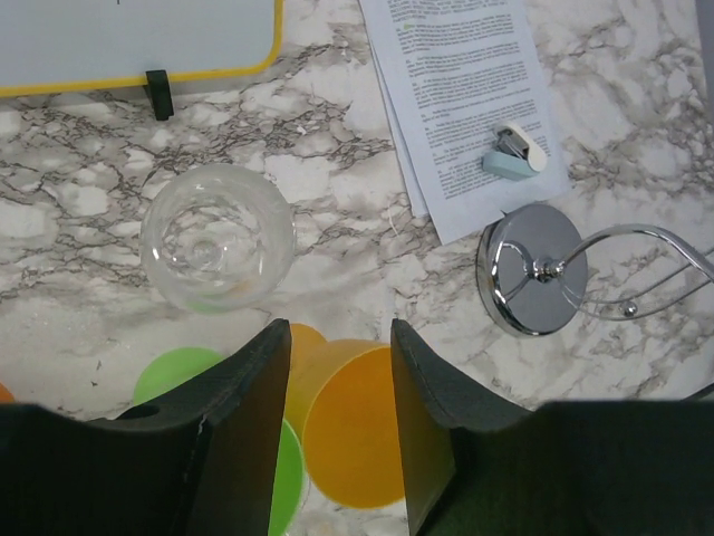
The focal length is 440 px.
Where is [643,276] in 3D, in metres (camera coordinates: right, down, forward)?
(0.370, 0.004, 0.567)

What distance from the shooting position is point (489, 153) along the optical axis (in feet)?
1.463

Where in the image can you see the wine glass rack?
(534, 268)

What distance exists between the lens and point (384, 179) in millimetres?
409

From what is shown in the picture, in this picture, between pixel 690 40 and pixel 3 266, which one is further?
pixel 690 40

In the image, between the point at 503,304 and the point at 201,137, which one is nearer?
the point at 201,137

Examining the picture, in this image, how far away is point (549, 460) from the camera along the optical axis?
36 mm

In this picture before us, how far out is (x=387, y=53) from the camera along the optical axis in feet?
1.336

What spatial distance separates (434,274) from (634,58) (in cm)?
42.9

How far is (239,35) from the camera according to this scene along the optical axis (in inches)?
12.03

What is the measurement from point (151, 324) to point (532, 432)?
1.092 feet

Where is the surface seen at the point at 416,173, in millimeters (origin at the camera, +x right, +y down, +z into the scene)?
(53, -95, 417)

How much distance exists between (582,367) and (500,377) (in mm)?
128

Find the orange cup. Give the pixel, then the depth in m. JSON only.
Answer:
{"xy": [351, 431], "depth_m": 0.213}

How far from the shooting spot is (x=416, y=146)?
0.418 meters

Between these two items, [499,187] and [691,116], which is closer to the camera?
[499,187]

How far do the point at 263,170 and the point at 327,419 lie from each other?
0.747 feet

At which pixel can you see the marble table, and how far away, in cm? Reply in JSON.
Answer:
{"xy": [625, 112], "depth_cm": 56.0}

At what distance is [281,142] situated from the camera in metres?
0.368

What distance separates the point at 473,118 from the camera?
45.2 cm
